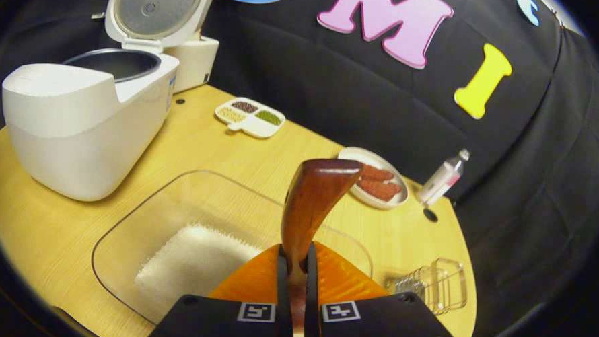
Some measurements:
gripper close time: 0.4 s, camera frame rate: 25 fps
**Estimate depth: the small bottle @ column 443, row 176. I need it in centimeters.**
Roughly 45.7 cm.

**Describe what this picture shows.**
A gripper holds a dark reddish-brown wooden object over a light wooden table with a clear container of white grains, a white appliance with its lid open, a divided dish, a plate of reddish food, a bottle and a wire rack, in front of a black cloth with colorful letters.

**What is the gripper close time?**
0.4 s

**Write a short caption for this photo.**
A gripper holds a wooden utensil above a table set with food and a white kitchen appliance.

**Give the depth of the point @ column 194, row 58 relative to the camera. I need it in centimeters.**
Roughly 43.5 cm.

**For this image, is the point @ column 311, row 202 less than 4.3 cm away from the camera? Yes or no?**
No.

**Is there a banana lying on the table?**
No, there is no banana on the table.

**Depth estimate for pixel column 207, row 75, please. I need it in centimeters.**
Roughly 54.6 cm.

